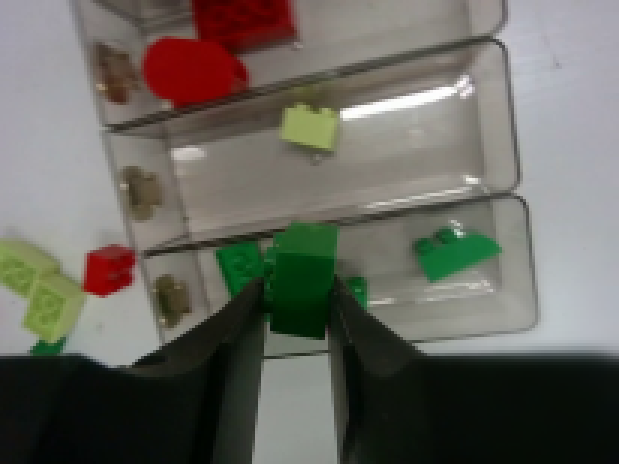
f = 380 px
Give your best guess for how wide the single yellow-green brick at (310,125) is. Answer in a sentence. The span of the single yellow-green brick at (310,125) from edge to edge is 0.020 metres.
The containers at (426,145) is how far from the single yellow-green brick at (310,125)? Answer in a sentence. As the crow flies, the single yellow-green brick at (310,125) to the containers at (426,145) is 0.081 metres.
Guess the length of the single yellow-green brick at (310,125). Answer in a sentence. Lengthwise, the single yellow-green brick at (310,125) comes in at around 0.034 metres.
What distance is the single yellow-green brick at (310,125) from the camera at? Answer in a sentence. The estimated depth of the single yellow-green brick at (310,125) from the camera is 0.234 metres.
